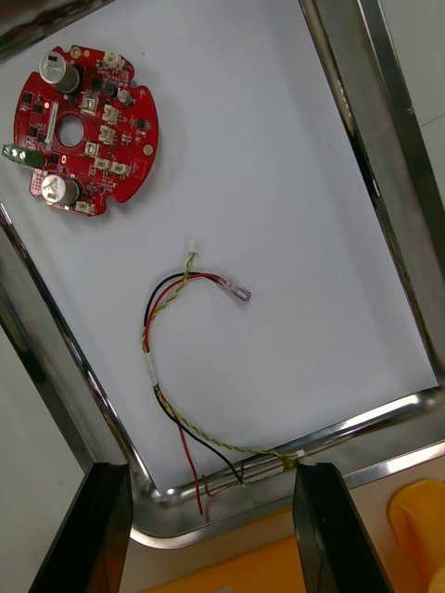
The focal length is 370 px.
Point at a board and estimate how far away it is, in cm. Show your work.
Location: (84, 131)
Edge pixels: (61, 208), (110, 52)
Span in pixels = sqrt((110 - 61)^2 + (208 - 52)^2) = 164 px
Physical span ≈ 9.0 cm
Depth = focal length * physical span / span in pixels = 370 * 9.0 / 164 = 20.3 cm
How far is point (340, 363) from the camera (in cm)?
24.7
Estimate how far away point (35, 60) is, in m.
0.213
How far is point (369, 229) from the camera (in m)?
0.229
